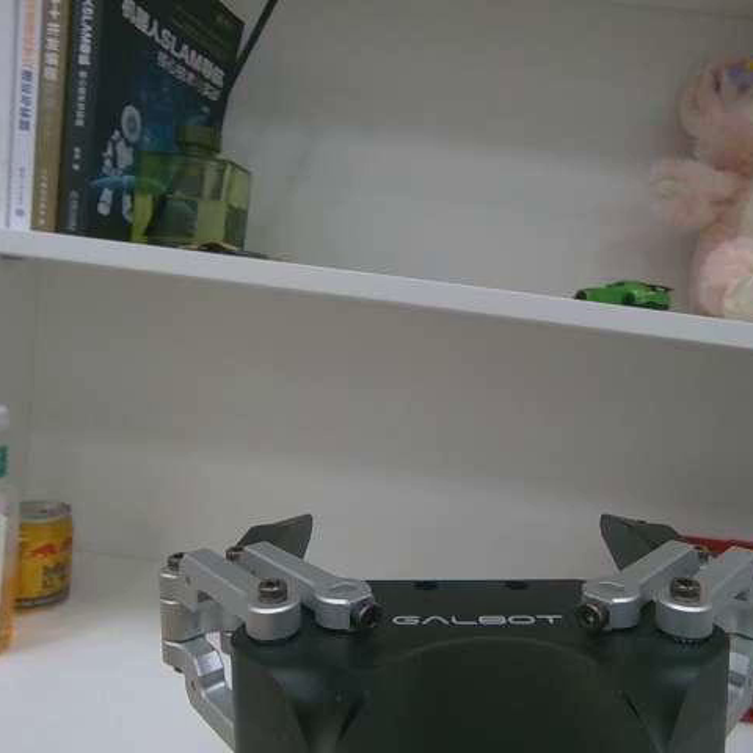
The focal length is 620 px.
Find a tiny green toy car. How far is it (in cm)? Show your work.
Position in the image: (623, 292)
Endpoints: (585, 287), (670, 298)
Size in the image = sqrt((670 - 585)**2 + (298 - 287)**2) = 86 px
True size ~ 7.1 cm
Distance from the camera = focal length * true size / size in the image = 620 * 7.1 / 86 = 51.2 cm
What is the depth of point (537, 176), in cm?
66.2
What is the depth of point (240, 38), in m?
0.650
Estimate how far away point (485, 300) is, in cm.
43.9
